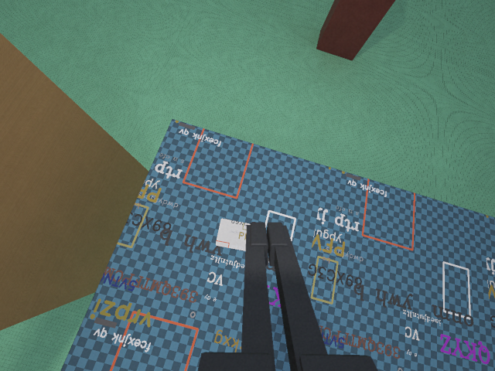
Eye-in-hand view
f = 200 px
Operator: Please check if the fingers are aligned to the spot at (296,171) within 4.5 cm. Answer yes or no.
Robot: no
Operator: Does the card sit on the left-hand side of the gripper in this picture? Answer yes or no.
Robot: yes
Operator: With respect to the gripper, is the spot at (96,344) located on the left or on the right?
Robot: left
Operator: Tell me whether the spot at (357,240) is left or right of the end effector.
Robot: right
Operator: What's the remaining forward stroke to the spot at (96,344) in centimeters? Digits only.
Robot: 12
Operator: How far forward, along the gripper's axis, is the card from the tips of the jaws in centimeters? Digits only.
Robot: 24
Operator: how far ahead of the gripper tips is the spot at (296,171) along its axis
Measure in centimeters. Digits only.
Robot: 34
